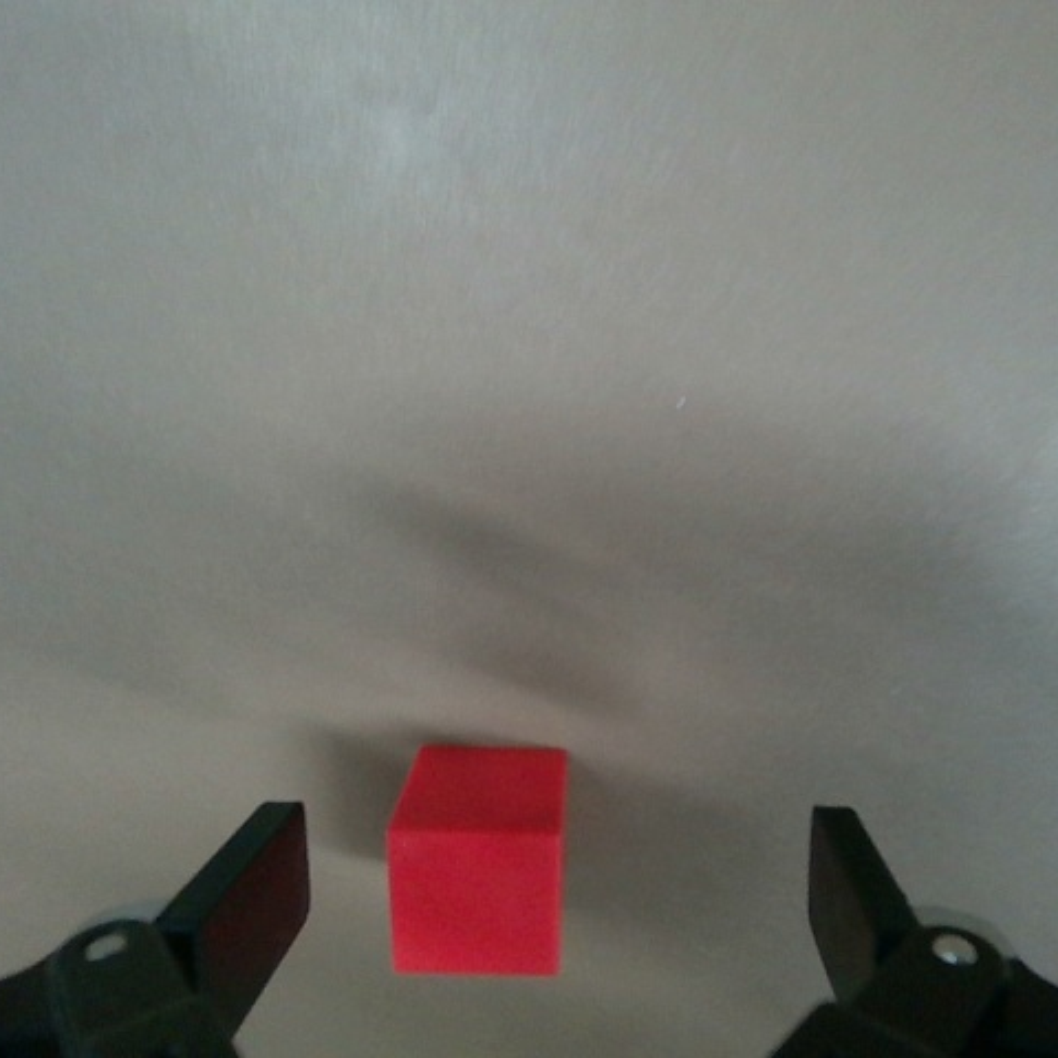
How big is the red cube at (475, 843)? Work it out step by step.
Actual size ≈ 4.6 cm
Opposite edges: (471, 976), (479, 747)
Size in the image = √((479 - 471)² + (976 - 747)²) = 229 px
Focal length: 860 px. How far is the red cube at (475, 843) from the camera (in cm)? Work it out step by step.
Depth = focal length · actual size / size in the image = 860 · 4.6 / 229 = 17.3 cm
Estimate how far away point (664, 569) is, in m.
0.184
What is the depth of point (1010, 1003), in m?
0.099
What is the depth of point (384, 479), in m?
0.178
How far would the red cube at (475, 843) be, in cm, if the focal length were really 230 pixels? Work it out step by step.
Depth = focal length · actual size / size in the image = 230 · 4.6 / 229 = 4.6 cm
